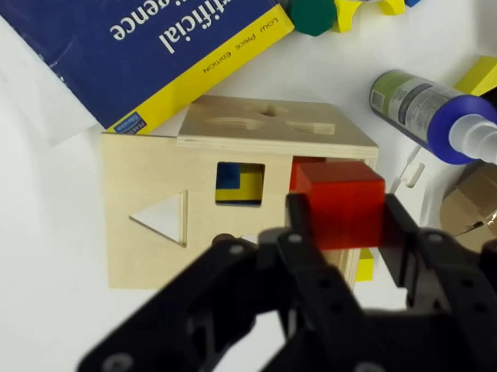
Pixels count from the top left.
The width of the red cube near [348, 212] is 1.2 inches.
From the lens, the red cube near [348, 212] is about 6.2 inches away.
